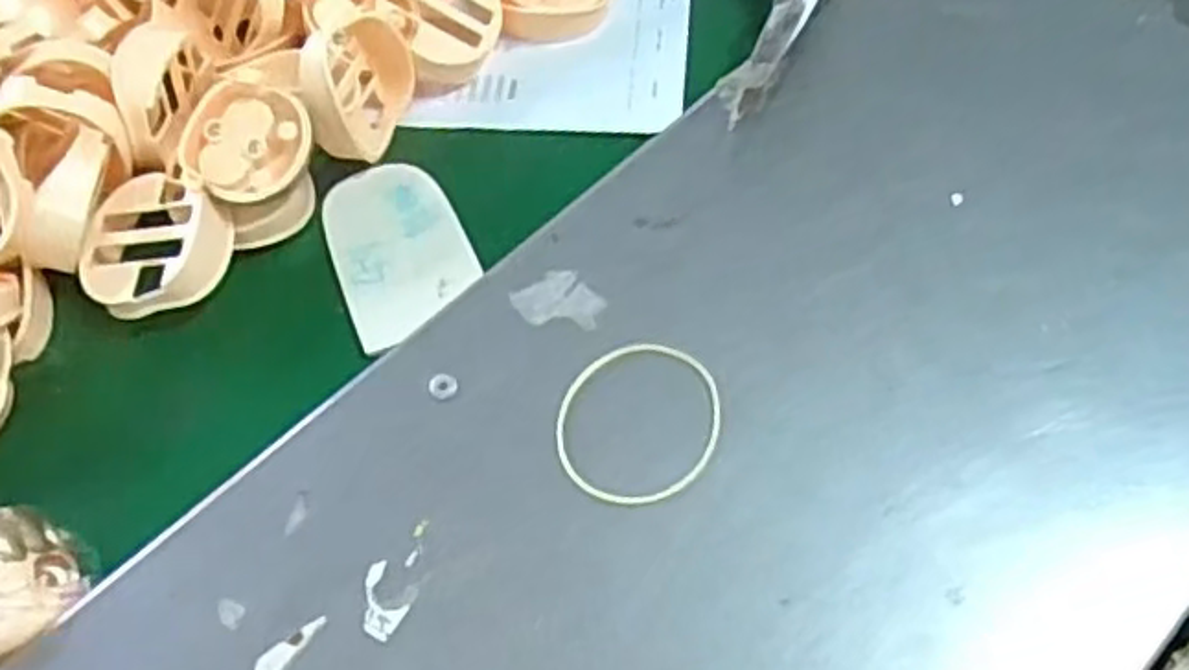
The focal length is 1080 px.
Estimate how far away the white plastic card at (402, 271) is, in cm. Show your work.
Edge pixels: (346, 178), (413, 332)
Physical size ≈ 6.6 cm
Apparent size = √((413 - 346)² + (332 - 178)²) = 168 px
Distance = focal length · physical size / apparent size = 1080 · 6.6 / 168 = 42.4 cm
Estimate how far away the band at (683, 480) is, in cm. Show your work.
Edge pixels: (554, 424), (722, 424)
Physical size ≈ 5.5 cm
Apparent size = 722 - 554 = 168 px
Distance = focal length · physical size / apparent size = 1080 · 5.5 / 168 = 35.4 cm
